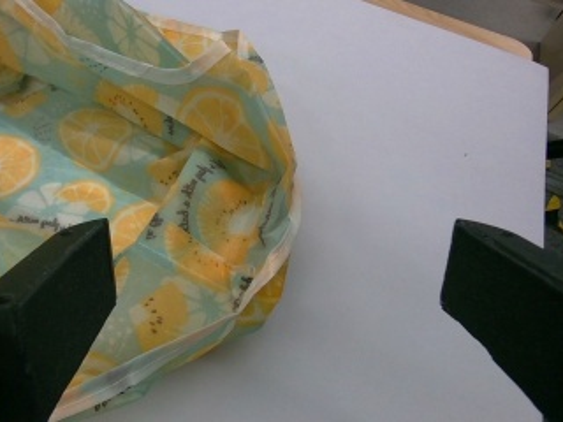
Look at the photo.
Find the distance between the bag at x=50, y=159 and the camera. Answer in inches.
The z-distance from the camera to the bag at x=50, y=159 is 8.6 in.

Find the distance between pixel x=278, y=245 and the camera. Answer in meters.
Along the camera's viewing axis, pixel x=278, y=245 is 0.149 m out.

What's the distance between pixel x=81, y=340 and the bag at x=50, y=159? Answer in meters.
The segment joining pixel x=81, y=340 and the bag at x=50, y=159 has a length of 0.181 m.

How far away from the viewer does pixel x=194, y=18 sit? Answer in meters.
The depth of pixel x=194, y=18 is 0.329 m.

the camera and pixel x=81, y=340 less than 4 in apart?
yep

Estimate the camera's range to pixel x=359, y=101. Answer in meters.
Pixel x=359, y=101 is at a depth of 0.303 m.

